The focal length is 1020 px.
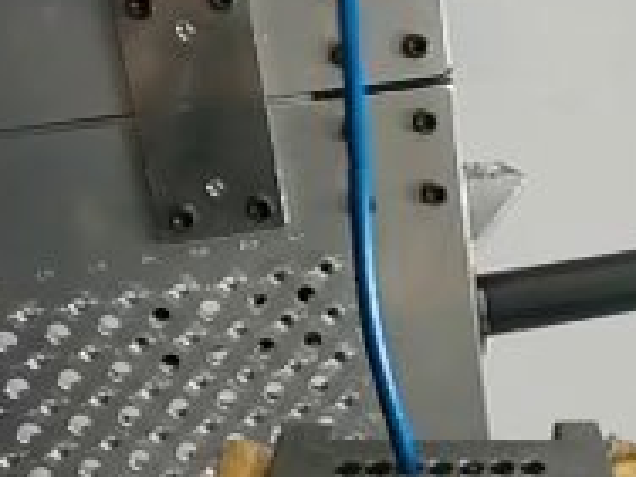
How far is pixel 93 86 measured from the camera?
406 millimetres

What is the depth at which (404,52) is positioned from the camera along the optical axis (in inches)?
16.30

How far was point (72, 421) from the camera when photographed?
0.430 m

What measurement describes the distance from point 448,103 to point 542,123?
0.474 meters

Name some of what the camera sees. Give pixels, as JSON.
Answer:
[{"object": "blue cable", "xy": [363, 204]}]

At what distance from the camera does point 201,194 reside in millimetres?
412

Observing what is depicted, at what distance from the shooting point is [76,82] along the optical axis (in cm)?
40.6

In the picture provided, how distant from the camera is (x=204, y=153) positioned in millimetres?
410

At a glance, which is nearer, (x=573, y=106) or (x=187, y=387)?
(x=187, y=387)

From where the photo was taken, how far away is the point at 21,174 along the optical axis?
41.0 cm

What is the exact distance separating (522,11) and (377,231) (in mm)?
481

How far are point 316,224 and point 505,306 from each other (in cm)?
10.4

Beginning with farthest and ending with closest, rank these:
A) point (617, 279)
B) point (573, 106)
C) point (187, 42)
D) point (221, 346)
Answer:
point (573, 106) > point (617, 279) > point (221, 346) > point (187, 42)

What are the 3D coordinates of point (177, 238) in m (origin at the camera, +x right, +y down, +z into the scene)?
(-0.055, 0.000, 0.415)

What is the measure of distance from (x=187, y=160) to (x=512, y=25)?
50.8 cm

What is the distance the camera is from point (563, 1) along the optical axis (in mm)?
848

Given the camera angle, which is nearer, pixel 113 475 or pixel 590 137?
pixel 113 475

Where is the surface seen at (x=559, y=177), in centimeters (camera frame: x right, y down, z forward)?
(21.0, -5.4, 87.9)
